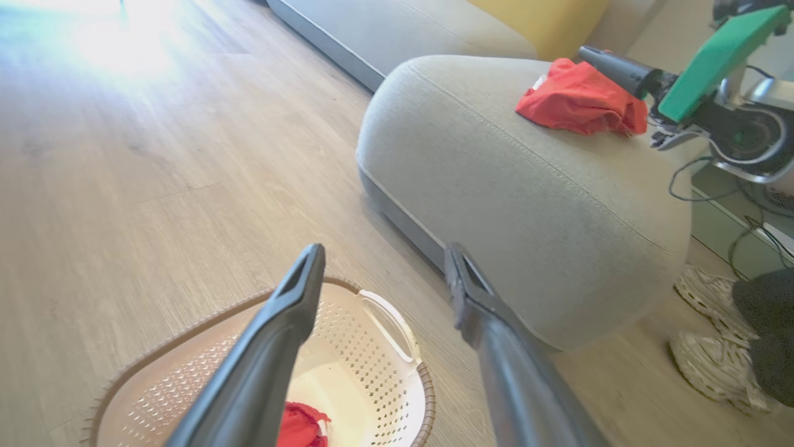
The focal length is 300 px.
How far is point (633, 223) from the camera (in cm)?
38.2
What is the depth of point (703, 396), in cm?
66.8
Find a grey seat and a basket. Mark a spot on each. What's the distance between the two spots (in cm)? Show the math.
Grey seat: pixel (527, 205), depth ≈ 43.8 cm
Basket: pixel (384, 323), depth ≈ 38.2 cm
Offset in the image plane ≈ 25.5 cm
Depth offset = 43.8 − 38.2 = 5.6 cm
Straight-line distance = √(offset in the image plane² + depth offset²) = √(25.5² + 5.6²) = 26.1 cm
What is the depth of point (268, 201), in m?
0.650
